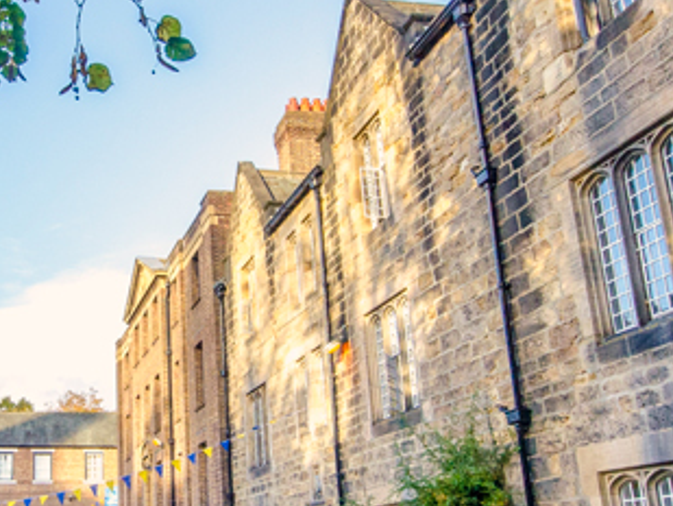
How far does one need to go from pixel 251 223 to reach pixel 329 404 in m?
6.00

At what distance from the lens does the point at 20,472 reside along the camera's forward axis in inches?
1798

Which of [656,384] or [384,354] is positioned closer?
[656,384]

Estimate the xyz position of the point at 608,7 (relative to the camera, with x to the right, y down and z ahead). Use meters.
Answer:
(2.42, -2.28, 9.37)

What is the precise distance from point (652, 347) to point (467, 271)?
2987 millimetres

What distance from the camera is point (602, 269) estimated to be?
30.4ft

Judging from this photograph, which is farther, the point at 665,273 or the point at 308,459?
the point at 308,459

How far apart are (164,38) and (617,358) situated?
20.5ft

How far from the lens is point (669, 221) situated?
8462 millimetres

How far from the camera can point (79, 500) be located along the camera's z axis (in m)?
45.6

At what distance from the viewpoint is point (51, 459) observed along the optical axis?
46674mm

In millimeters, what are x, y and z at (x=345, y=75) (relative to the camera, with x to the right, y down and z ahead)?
(15, -2768, 14713)

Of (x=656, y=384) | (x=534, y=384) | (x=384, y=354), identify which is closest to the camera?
(x=656, y=384)

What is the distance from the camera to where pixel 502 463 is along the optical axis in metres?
10.1

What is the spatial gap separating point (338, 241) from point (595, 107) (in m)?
6.31

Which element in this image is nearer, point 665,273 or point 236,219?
point 665,273

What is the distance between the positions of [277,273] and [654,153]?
10.2 metres

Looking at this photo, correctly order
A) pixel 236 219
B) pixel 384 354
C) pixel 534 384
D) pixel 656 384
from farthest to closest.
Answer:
pixel 236 219 → pixel 384 354 → pixel 534 384 → pixel 656 384

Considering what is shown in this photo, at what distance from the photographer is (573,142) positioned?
9403 mm

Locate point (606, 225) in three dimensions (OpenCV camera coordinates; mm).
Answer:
(2396, -238, 9281)

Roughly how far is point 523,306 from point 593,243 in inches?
42.7

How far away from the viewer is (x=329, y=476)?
14.5 metres

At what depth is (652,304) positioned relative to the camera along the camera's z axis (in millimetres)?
8729
